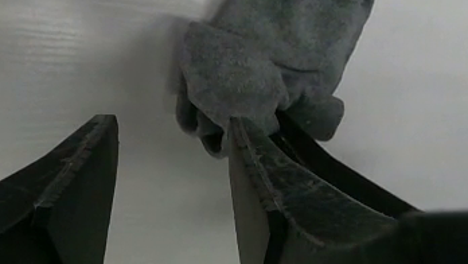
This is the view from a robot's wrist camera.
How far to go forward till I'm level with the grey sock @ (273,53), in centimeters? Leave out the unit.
7.2

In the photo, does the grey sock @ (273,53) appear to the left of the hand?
No

